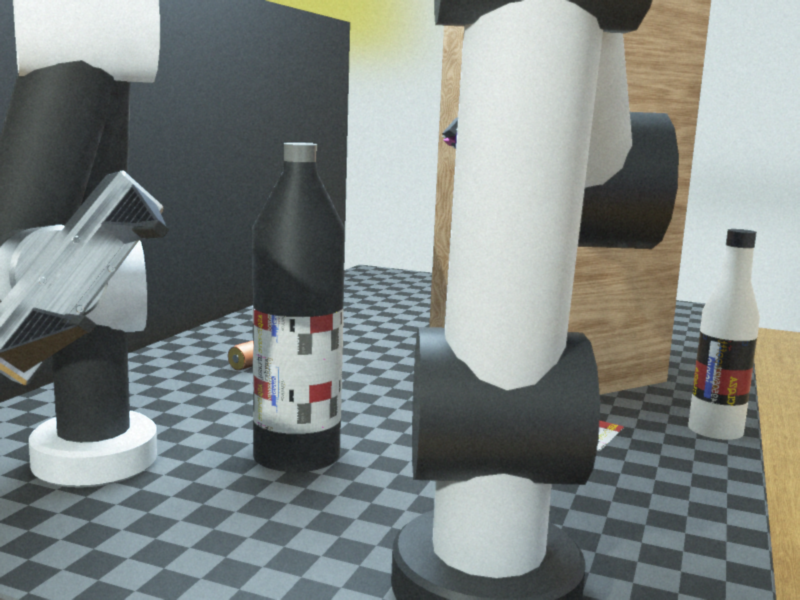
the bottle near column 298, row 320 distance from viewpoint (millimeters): 767
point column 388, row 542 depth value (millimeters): 680
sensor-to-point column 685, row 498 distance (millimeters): 779
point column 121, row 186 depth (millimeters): 561
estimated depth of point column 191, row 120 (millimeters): 1291
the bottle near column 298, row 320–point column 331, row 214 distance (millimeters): 103
